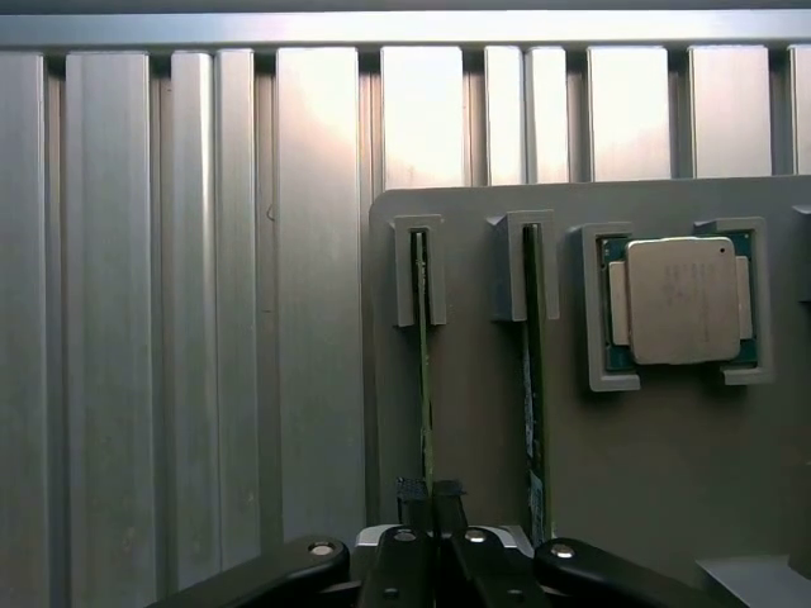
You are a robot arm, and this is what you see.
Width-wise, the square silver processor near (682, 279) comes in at 1.5 in.
